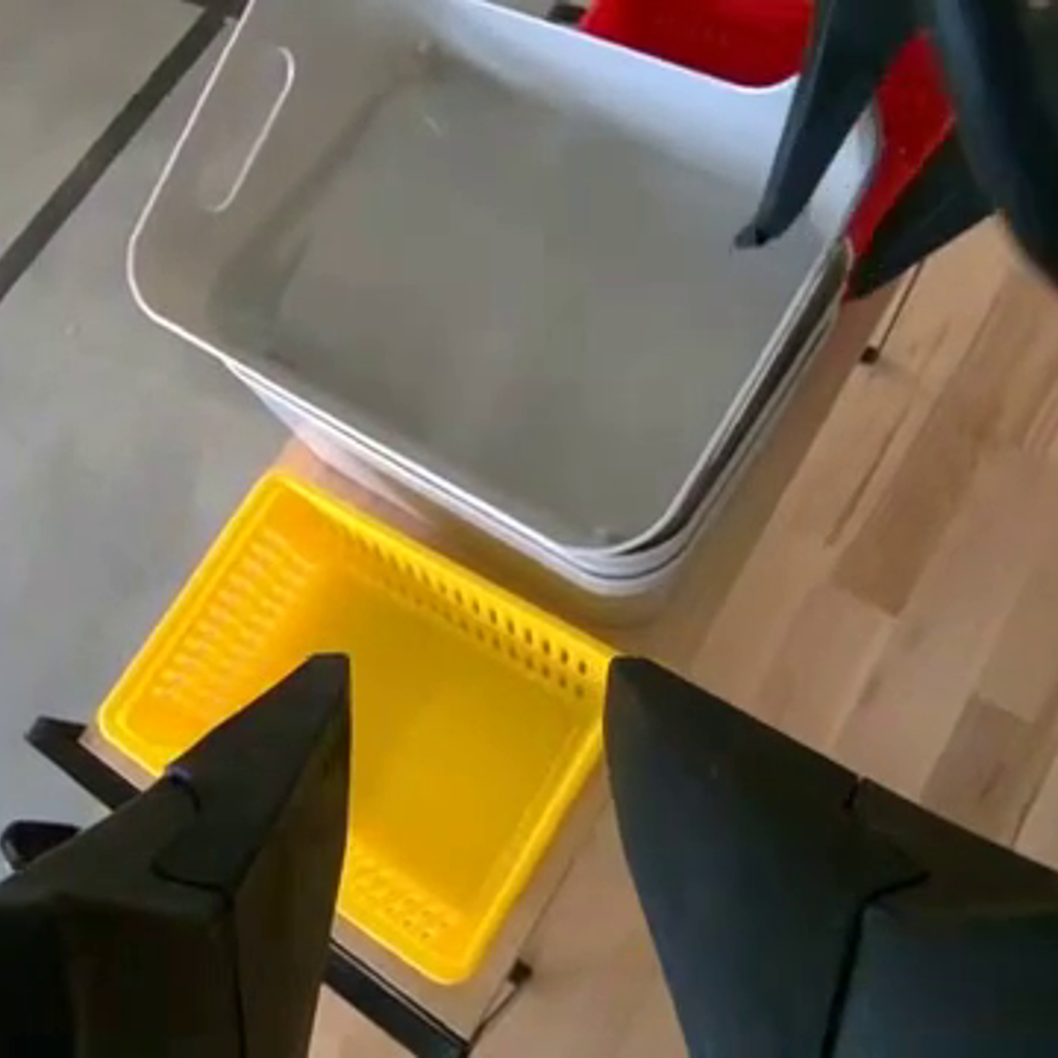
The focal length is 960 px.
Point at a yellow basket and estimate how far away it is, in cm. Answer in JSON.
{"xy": [477, 677], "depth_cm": 37.4}
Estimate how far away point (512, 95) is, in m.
0.347
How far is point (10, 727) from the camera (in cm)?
151.1
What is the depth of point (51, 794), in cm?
145.5
